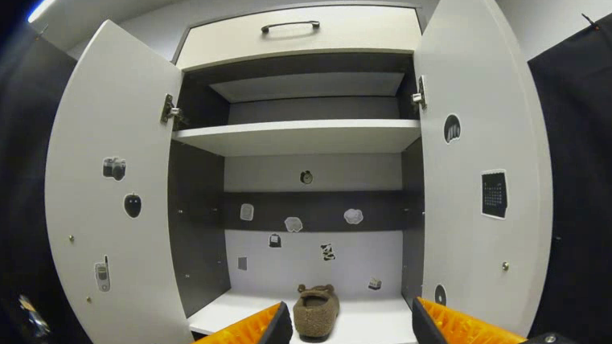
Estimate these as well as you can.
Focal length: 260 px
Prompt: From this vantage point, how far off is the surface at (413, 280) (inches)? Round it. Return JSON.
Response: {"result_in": 19}

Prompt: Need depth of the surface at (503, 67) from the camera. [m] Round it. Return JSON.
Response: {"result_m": 0.14}

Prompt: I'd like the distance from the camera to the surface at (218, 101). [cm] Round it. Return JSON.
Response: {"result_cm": 68}

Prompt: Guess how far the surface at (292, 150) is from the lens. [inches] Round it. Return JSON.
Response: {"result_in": 26}

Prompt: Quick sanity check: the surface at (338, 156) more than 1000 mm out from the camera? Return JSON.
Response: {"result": false}

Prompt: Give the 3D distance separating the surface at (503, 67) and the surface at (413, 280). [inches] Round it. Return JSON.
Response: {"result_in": 20}

